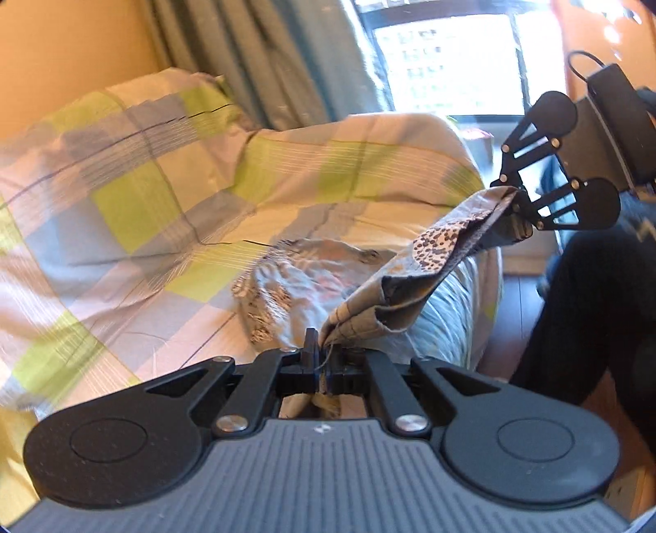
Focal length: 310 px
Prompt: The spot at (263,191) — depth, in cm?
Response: About 74.8 cm.

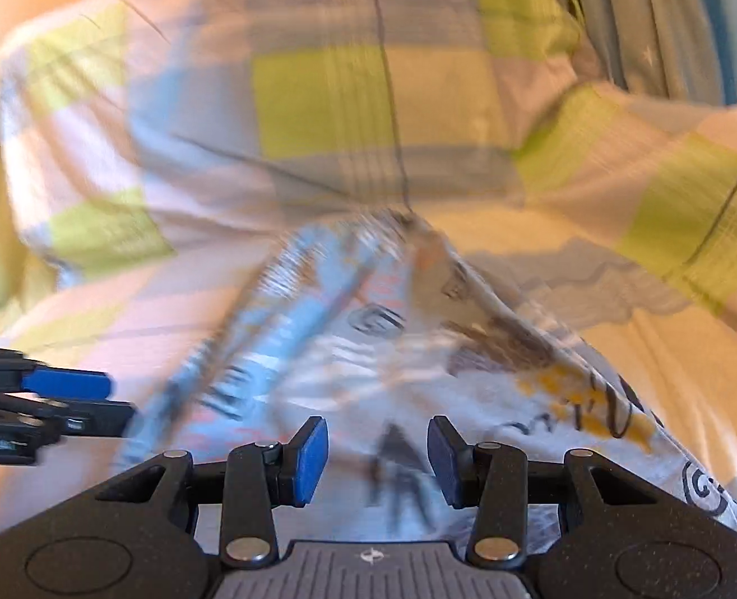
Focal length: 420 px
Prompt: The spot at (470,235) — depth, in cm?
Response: About 44.2 cm.

